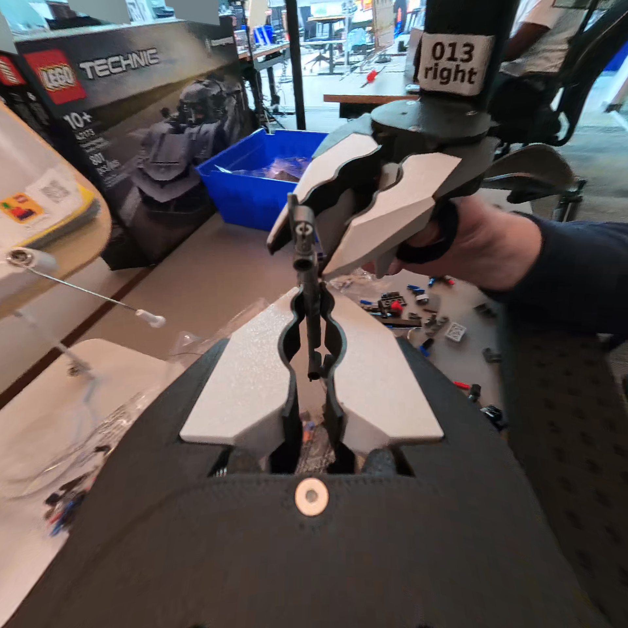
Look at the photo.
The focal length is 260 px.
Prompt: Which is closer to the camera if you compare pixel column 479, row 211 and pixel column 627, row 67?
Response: pixel column 479, row 211

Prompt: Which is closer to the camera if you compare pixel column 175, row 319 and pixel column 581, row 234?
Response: pixel column 581, row 234

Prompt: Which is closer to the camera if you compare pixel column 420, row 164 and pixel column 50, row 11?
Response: pixel column 420, row 164

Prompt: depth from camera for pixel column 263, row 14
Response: about 2.487 m

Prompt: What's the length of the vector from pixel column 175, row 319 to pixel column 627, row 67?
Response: about 4.742 m

